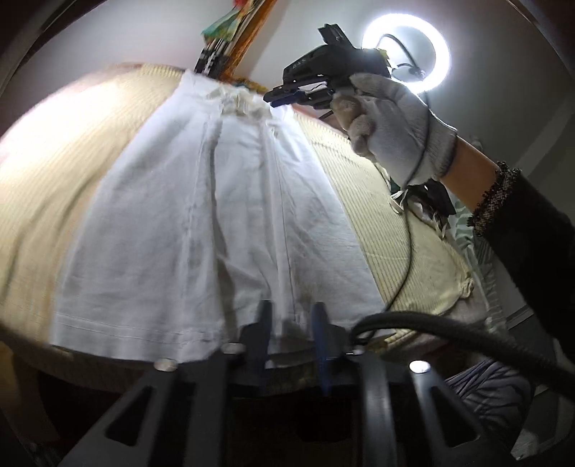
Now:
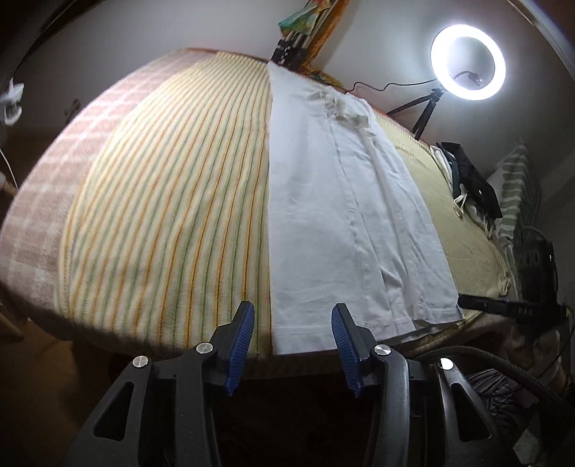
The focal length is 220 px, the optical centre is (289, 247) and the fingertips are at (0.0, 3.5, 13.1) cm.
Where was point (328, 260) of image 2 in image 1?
[140, 249]
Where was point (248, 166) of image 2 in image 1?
[102, 160]
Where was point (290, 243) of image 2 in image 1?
[98, 228]
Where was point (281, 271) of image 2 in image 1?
[75, 257]
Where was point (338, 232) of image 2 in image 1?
[167, 218]
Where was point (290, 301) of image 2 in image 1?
[76, 290]
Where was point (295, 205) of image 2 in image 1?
[123, 191]
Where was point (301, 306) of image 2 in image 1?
[87, 297]
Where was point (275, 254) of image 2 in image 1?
[77, 239]
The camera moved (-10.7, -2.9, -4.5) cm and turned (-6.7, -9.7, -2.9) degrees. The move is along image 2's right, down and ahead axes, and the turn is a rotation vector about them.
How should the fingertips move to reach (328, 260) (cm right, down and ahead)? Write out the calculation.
Match in image 1: (140, 249)
Lens distortion: too large to triangulate
Depth ≈ 17.6 cm
Right of the camera = (x - centre x) × depth / focal length = (328 - 289) × 17.6 / 220 = 3.1 cm
Down from the camera = (y - centre y) × depth / focal length = (260 - 247) × 17.6 / 220 = 1.0 cm
From the fingertips = (right, down, depth) - fingertips = (3.1, 1.0, 17.6) - (0.0, 3.5, 13.1) = (3.1, -2.5, 4.5) cm
Between the fingers? no
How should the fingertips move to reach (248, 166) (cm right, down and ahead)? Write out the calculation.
Match in image 1: (102, 160)
Lens distortion: too large to triangulate
Depth ≈ 19.7 cm
Right of the camera ≈ -3.9 cm
Down from the camera ≈ -7.7 cm
From the fingertips = (right, down, depth) - fingertips = (-3.9, -7.7, 19.7) - (0.0, 3.5, 13.1) = (-3.9, -11.2, 6.6) cm
Between the fingers? no
